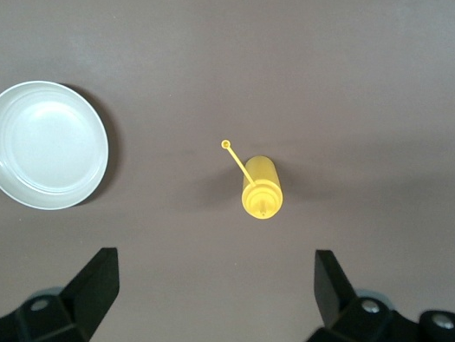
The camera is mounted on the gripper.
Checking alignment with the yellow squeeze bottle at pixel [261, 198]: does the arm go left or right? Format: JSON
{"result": "right"}

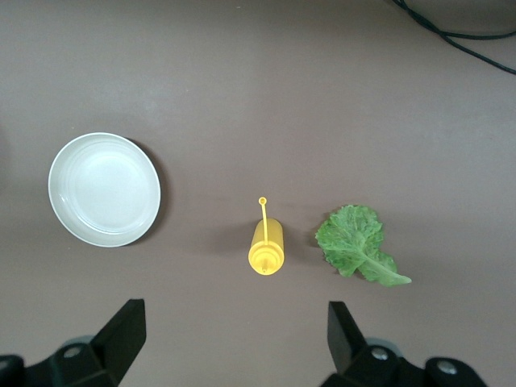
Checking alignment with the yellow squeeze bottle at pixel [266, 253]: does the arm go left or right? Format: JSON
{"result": "right"}

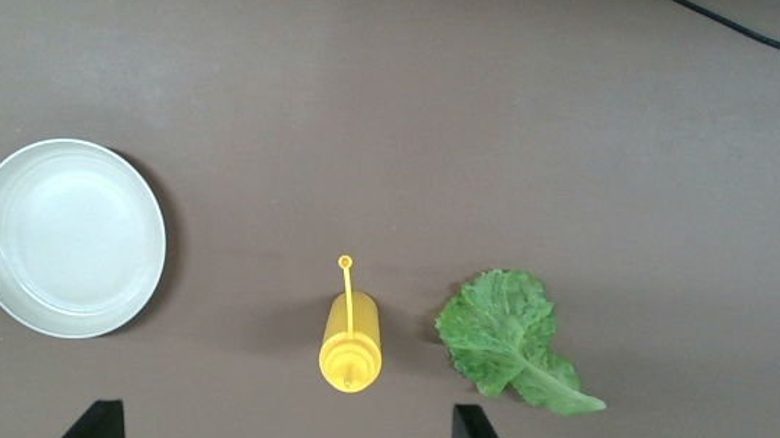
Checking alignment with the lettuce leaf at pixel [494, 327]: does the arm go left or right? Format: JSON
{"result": "right"}

